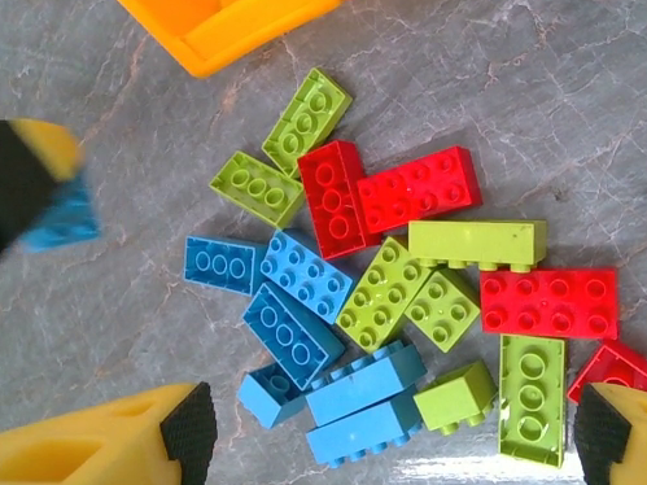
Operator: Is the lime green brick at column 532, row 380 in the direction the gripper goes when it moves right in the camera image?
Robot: yes
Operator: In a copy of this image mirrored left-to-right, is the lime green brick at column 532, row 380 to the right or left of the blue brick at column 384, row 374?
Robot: left
